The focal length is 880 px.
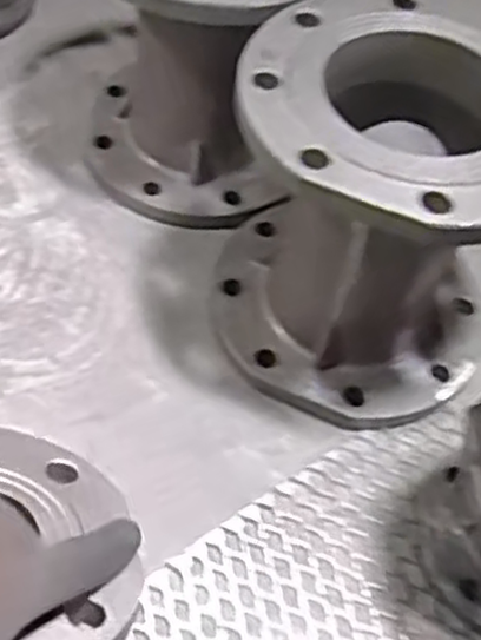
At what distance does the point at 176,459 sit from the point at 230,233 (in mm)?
265

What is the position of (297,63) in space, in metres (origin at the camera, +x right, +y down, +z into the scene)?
(0.047, -0.211, 0.722)

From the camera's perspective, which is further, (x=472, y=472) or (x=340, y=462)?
(x=340, y=462)

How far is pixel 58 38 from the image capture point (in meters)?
1.158

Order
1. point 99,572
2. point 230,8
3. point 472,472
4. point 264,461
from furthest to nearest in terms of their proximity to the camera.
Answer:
point 264,461 > point 230,8 > point 472,472 > point 99,572

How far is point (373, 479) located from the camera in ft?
2.755

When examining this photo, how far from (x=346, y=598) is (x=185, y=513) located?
0.154 m

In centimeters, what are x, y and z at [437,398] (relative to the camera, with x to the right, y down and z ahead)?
(18.9, 7.6, 87.7)

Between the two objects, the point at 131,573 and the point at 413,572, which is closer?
the point at 131,573

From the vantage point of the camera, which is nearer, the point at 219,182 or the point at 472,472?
the point at 472,472

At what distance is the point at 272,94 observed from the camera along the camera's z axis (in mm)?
702

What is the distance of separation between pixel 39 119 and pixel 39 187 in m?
0.123

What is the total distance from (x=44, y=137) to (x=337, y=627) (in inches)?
25.86

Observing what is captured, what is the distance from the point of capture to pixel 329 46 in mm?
733

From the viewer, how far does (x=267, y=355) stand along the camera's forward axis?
86.9cm

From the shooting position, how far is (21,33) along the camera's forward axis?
1164mm

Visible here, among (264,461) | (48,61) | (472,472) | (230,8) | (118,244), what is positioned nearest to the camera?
(472,472)

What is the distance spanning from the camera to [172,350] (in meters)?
0.902

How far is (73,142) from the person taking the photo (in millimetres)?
1048

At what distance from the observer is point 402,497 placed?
32.41 inches

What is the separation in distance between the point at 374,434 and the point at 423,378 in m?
0.074

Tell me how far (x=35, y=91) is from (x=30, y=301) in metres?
0.331

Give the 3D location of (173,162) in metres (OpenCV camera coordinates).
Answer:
(-0.076, -0.180, 0.995)
